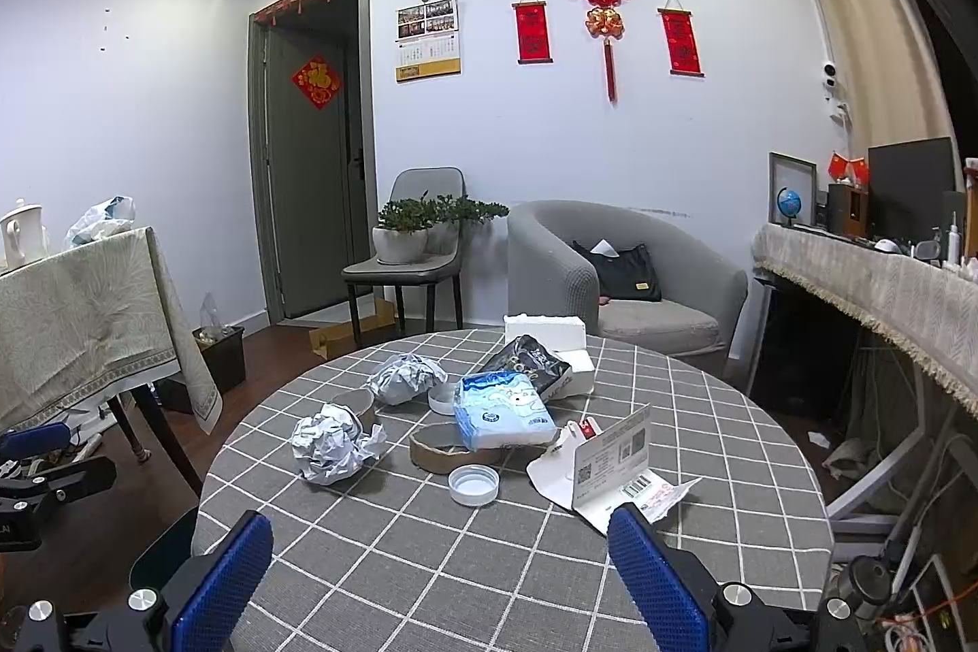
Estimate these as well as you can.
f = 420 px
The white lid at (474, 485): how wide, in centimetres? ~3 cm.
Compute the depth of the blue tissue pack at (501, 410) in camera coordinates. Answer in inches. ~11 in.
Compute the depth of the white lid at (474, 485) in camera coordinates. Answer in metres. ~0.26 m.
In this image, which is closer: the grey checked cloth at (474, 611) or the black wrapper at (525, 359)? The grey checked cloth.
